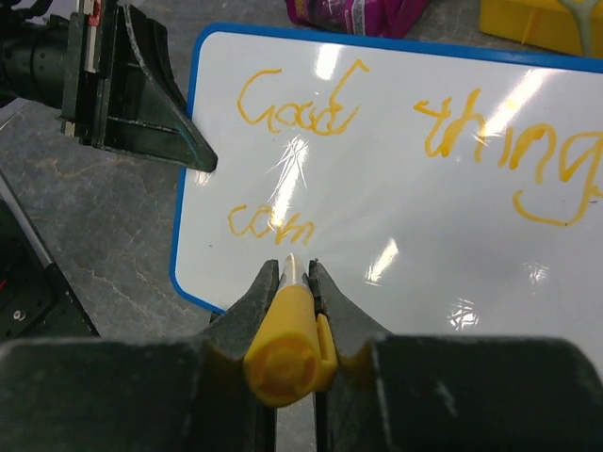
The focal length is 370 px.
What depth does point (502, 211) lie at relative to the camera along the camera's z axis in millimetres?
189

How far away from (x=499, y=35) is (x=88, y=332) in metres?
0.492

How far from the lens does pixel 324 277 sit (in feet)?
0.411

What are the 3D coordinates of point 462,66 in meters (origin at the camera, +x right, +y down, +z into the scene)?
(0.083, -0.082, 0.186)

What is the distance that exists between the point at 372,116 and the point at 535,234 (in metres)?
0.106

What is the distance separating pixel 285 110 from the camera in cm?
23.9

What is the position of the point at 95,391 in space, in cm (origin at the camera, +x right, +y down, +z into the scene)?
(-1.8, 1.4, 3.2)

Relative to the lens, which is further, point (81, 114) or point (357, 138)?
point (81, 114)

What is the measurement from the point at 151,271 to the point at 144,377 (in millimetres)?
354

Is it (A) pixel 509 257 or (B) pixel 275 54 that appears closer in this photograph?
(A) pixel 509 257

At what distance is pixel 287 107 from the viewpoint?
23.8cm

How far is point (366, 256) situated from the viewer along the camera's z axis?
229 mm

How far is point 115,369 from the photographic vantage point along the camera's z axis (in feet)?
0.108

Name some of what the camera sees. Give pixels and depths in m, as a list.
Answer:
- board [405, 188]: 0.211 m
- orange marker [287, 330]: 0.070 m

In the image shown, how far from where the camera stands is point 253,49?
0.243 m

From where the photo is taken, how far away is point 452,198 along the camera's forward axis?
19.9cm

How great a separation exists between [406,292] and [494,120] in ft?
0.347

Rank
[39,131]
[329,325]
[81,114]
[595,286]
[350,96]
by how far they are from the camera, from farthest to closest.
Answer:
[39,131] > [81,114] > [350,96] > [595,286] > [329,325]
